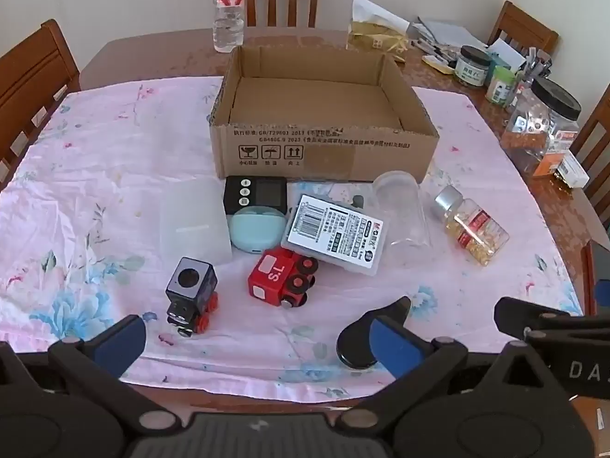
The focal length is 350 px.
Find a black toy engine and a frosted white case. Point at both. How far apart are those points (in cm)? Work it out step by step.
Black toy engine: at (191, 296), depth ≈ 25.3 cm
Frosted white case: at (193, 222), depth ≈ 30.7 cm
Gap in the image plane ≈ 5.8 cm
Depth gap = 30.7 - 25.3 = 5.4 cm
Distance = √(gap in the image plane² + depth gap²) = √(5.8² + 5.4²) = 7.9 cm
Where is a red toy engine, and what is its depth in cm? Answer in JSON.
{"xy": [283, 278], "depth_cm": 28.7}
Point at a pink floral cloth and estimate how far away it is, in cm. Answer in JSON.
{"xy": [87, 213], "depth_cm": 35.9}
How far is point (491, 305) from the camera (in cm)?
29.2
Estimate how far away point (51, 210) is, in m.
0.365
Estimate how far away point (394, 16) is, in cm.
53.7
